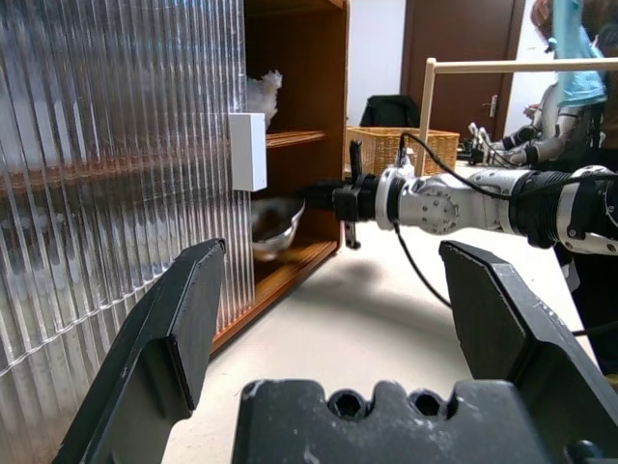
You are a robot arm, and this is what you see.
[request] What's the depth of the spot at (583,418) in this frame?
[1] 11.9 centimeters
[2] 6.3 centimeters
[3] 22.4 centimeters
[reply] [2] 6.3 centimeters
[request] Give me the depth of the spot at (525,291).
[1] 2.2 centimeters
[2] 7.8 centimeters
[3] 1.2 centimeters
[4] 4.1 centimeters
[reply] [2] 7.8 centimeters
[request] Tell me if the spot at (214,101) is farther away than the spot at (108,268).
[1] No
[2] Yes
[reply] [2] Yes
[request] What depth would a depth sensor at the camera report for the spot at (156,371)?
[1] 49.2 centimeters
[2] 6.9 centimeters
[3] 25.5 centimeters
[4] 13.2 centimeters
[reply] [2] 6.9 centimeters
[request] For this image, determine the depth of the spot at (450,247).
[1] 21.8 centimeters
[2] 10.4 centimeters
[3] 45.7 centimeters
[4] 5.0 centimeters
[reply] [2] 10.4 centimeters
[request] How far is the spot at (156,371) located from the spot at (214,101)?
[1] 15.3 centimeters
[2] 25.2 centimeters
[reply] [2] 25.2 centimeters
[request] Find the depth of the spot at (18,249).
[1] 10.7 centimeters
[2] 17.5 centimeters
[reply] [2] 17.5 centimeters
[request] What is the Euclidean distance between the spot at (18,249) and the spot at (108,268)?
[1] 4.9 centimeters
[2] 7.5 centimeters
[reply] [1] 4.9 centimeters
